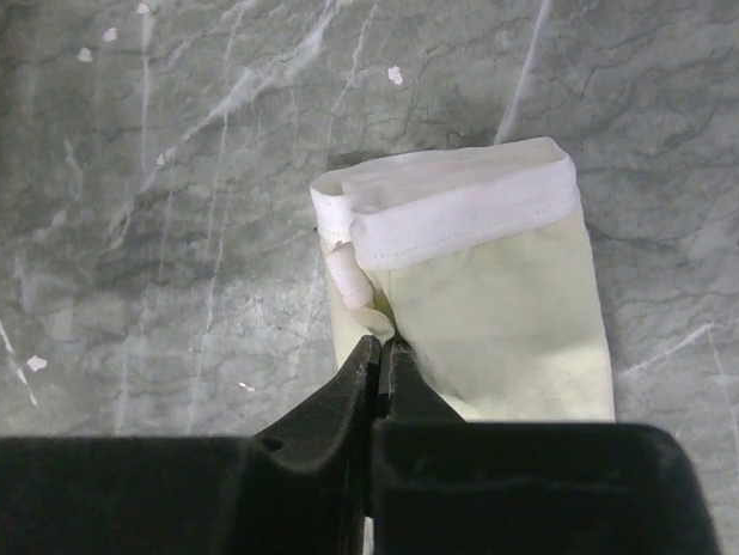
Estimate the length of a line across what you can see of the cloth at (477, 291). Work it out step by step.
Real span ≈ 8.3 cm
Opposite edges: (332, 314), (593, 274)
Apparent span = sqrt((593 - 332)^2 + (314 - 274)^2) = 264 px
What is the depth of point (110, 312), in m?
0.189
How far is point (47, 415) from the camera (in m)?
0.214
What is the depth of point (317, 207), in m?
0.155
